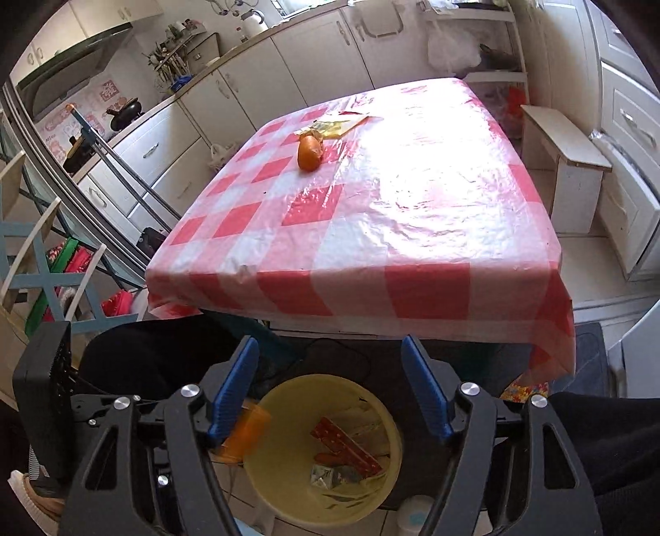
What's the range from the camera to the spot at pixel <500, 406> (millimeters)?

66

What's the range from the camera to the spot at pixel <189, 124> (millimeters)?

1197

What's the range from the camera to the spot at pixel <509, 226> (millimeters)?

139

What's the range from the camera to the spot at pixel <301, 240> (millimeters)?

215

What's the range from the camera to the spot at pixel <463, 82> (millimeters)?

331

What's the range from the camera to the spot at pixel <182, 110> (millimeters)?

1128

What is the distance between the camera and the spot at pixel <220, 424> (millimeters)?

68

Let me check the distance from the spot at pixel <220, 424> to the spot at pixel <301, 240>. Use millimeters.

168

